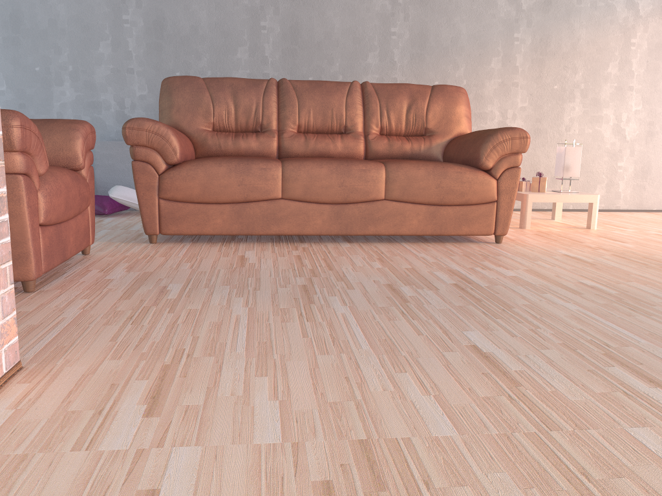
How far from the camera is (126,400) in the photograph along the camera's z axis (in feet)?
3.89

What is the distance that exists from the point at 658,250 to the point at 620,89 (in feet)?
7.87

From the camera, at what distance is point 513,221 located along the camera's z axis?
4.33 meters

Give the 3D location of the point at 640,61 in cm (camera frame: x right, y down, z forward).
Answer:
(268, -162, 496)

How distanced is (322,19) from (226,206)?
2.29 m

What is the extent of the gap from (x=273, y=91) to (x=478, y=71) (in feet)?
6.55

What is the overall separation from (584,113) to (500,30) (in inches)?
41.2

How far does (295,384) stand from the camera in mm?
1283

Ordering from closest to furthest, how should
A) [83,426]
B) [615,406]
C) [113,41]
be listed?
1. [83,426]
2. [615,406]
3. [113,41]

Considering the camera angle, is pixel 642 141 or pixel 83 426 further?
pixel 642 141

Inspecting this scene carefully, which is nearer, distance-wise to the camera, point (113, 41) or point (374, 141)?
point (374, 141)

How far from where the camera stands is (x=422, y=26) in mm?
4687

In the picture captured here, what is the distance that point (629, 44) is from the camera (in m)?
4.92

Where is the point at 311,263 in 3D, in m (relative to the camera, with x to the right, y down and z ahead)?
(-0.09, 0.07, 2.60)

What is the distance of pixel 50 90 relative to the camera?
4.43m

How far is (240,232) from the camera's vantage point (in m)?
3.06

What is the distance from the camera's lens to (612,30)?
4881 millimetres

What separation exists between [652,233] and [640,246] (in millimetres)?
662

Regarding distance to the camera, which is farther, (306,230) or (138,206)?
(138,206)

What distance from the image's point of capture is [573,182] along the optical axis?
5078 millimetres

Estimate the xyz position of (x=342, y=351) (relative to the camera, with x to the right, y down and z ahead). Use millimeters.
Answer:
(30, 270, 1500)

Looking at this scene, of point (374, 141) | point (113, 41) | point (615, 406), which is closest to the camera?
point (615, 406)

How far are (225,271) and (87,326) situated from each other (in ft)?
2.65
